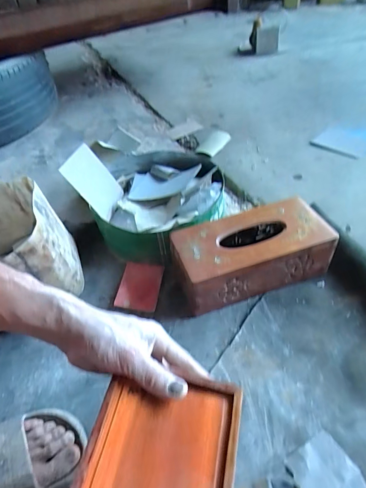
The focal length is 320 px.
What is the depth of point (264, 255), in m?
0.528
